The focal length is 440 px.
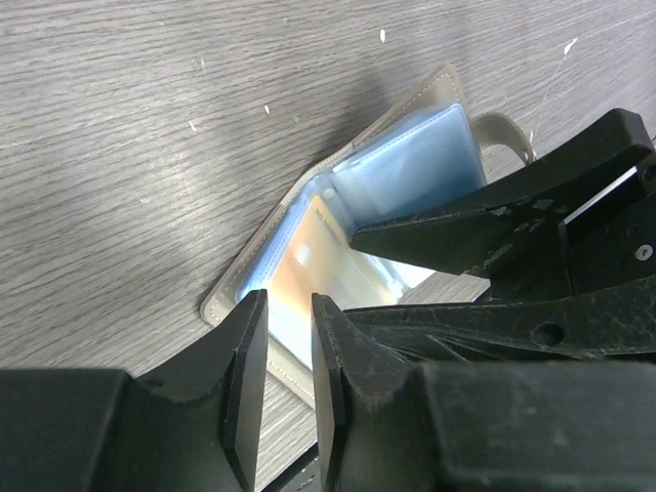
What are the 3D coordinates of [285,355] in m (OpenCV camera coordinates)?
(-0.020, 0.052, 0.209)

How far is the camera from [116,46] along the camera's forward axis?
0.136 meters

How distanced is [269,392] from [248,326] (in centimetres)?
11.2

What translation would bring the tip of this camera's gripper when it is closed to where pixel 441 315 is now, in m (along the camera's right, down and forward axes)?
(0.057, 0.008, 0.024)

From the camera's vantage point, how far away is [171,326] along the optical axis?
0.546ft

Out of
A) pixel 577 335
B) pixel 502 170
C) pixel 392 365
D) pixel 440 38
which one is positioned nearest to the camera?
pixel 392 365

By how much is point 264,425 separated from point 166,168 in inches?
5.09

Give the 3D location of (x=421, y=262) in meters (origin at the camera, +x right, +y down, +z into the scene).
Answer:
(0.047, 0.009, 0.228)

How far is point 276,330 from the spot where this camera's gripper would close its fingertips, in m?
0.051

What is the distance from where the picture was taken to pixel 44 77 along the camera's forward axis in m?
0.124

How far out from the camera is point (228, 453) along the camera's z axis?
6.4 centimetres

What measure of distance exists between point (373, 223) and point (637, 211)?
3.98 inches

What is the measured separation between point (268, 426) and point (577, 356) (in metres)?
0.136

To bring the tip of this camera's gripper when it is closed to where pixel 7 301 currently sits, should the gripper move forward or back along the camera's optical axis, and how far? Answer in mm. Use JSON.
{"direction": "back", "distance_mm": 22}

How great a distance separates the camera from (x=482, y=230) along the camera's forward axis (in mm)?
204

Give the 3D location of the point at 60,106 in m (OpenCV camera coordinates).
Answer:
(-0.081, -0.043, 0.128)

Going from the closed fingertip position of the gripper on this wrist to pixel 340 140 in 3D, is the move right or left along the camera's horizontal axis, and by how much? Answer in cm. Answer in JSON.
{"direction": "right", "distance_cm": 2.0}

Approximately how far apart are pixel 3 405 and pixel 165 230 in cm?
13.4

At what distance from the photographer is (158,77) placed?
0.147 m

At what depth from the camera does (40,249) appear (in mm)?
130

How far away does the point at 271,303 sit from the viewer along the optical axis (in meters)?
0.188

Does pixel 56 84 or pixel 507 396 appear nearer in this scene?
pixel 507 396

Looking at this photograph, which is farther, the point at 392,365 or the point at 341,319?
the point at 341,319

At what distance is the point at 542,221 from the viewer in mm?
198

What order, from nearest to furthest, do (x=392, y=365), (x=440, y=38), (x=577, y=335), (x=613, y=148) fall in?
(x=392, y=365), (x=577, y=335), (x=613, y=148), (x=440, y=38)

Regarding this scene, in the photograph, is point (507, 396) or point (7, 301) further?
point (7, 301)

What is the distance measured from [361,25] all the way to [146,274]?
0.150m
